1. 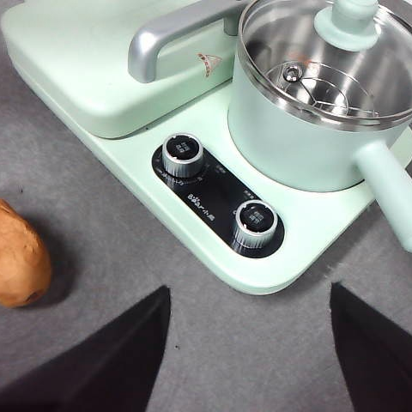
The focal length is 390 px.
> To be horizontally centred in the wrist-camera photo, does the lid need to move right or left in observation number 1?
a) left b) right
a) left
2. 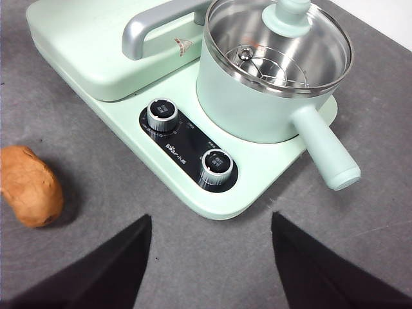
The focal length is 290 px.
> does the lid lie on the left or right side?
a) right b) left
a) right
